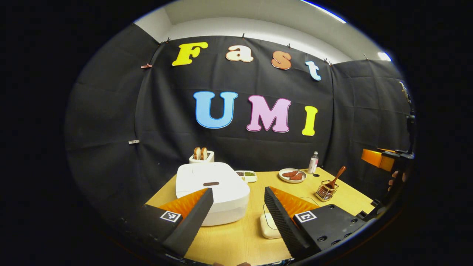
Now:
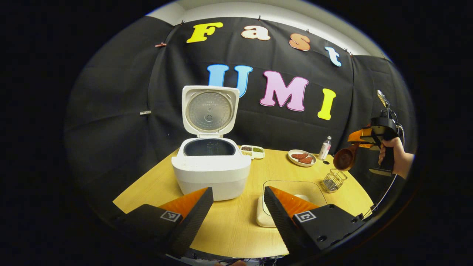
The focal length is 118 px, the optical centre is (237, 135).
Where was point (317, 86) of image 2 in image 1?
[299, 104]
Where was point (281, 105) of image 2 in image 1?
[266, 128]
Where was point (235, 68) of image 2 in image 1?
[221, 94]
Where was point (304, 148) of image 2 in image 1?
[293, 166]
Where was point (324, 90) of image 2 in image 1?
[306, 107]
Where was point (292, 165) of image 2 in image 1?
[285, 183]
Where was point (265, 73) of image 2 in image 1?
[250, 98]
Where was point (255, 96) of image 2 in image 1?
[242, 123]
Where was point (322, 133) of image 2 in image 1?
[308, 150]
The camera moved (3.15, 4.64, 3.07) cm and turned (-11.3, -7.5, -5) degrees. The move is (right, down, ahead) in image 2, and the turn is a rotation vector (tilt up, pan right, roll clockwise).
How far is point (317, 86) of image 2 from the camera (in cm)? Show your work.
Same point in image 1: (299, 104)
Lens distortion: too large to triangulate
Depth by eye: about 70.1 cm
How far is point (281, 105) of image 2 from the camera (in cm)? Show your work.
Same point in image 1: (266, 128)
Lens distortion: too large to triangulate
Depth by eye: about 80.4 cm
